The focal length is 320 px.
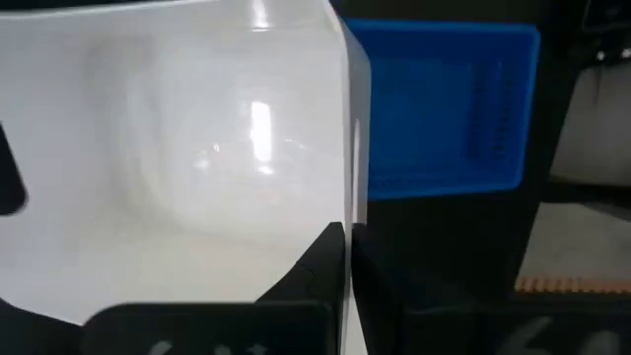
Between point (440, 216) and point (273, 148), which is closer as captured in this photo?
point (273, 148)

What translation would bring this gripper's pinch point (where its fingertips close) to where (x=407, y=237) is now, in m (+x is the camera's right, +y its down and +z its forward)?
(0.074, 0.034, 0.192)

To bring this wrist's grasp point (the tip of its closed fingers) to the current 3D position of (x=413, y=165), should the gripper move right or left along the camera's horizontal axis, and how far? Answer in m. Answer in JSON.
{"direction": "right", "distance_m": 0.074}

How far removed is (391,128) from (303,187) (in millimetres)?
116

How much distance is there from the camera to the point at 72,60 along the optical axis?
181 millimetres

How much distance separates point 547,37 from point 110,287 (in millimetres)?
382

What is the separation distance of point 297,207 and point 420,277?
0.134 meters

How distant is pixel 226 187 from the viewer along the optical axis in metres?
0.208

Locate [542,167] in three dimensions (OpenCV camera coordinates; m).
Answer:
(0.220, -0.013, 0.310)

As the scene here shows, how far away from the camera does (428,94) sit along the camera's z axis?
0.268 meters

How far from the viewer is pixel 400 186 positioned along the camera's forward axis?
235 mm

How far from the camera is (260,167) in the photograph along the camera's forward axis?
20.2 cm

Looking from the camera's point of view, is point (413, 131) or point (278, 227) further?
point (413, 131)

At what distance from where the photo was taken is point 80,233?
19.2 cm

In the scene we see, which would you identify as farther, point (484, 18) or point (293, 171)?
point (484, 18)

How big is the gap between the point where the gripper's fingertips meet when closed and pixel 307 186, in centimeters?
8.8

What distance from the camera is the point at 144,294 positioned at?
0.166 m

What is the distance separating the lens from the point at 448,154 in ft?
0.937

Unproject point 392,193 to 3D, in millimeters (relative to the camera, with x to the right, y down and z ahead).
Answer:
(53, 9, 226)

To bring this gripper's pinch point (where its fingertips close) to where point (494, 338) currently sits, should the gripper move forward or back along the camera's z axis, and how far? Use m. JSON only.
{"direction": "back", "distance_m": 0.074}

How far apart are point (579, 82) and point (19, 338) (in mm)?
537

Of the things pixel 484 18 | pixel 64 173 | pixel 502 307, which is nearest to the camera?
pixel 502 307

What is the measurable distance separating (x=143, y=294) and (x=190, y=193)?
0.069 m

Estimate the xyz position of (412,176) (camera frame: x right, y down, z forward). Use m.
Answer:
(0.080, -0.004, 0.269)

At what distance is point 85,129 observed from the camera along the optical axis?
0.195m

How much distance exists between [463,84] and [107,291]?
29.3 centimetres

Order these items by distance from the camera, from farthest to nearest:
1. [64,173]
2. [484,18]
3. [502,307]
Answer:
[484,18] > [64,173] > [502,307]
